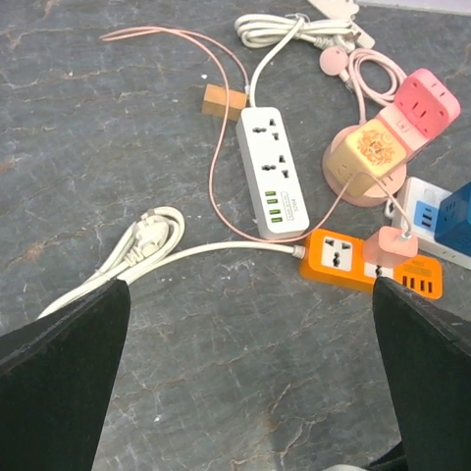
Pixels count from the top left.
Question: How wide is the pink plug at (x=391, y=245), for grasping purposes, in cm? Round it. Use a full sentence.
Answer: Edge to edge, the pink plug at (x=391, y=245) spans 5 centimeters.

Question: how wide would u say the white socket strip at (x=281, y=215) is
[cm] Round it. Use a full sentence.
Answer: A gripper closing on the white socket strip at (x=281, y=215) needs an opening of about 5 centimeters.

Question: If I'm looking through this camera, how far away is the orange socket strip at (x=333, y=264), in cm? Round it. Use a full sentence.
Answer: The distance from the camera to the orange socket strip at (x=333, y=264) is 45 centimeters.

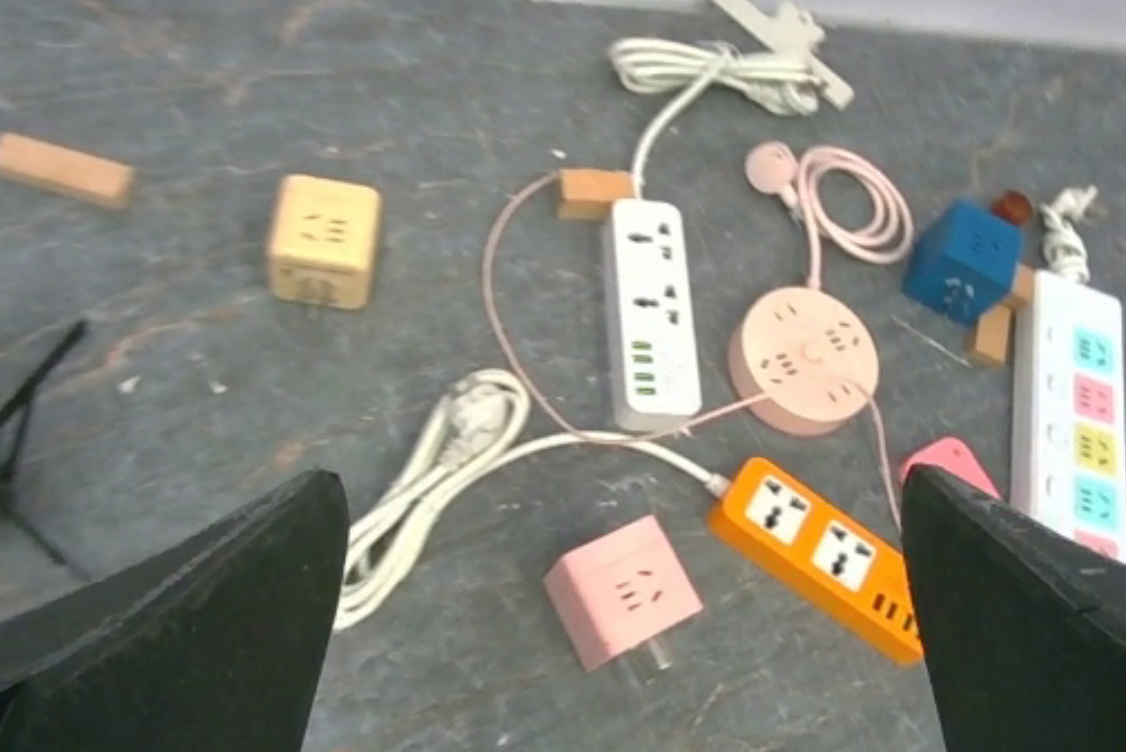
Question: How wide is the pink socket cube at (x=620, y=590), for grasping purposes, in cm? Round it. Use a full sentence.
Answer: Edge to edge, the pink socket cube at (x=620, y=590) spans 7 centimeters.

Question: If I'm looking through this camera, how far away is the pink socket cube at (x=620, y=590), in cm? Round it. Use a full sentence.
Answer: The distance from the camera to the pink socket cube at (x=620, y=590) is 51 centimeters.

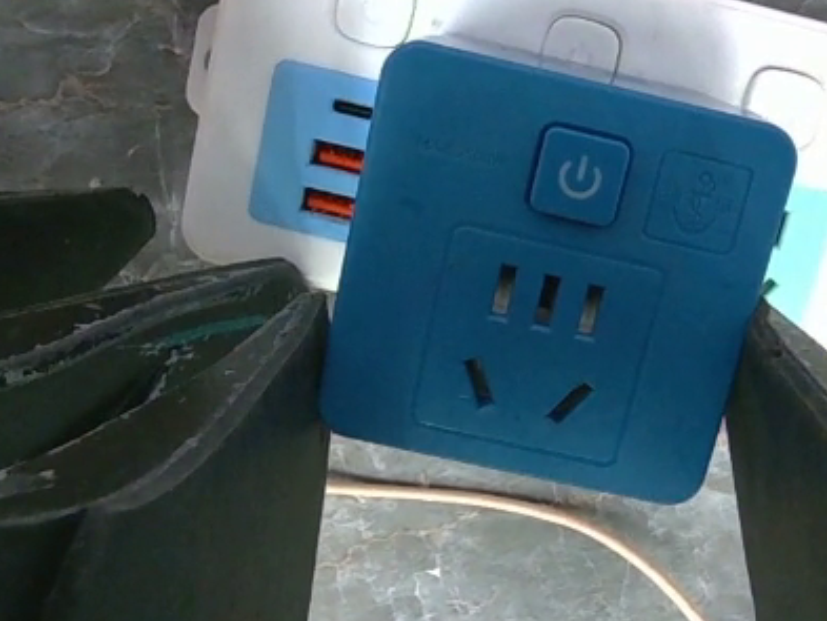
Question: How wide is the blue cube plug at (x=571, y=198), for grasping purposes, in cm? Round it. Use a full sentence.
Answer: Edge to edge, the blue cube plug at (x=571, y=198) spans 6 centimeters.

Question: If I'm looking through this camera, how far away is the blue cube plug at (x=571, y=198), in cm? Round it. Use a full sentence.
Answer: The distance from the camera to the blue cube plug at (x=571, y=198) is 12 centimeters.

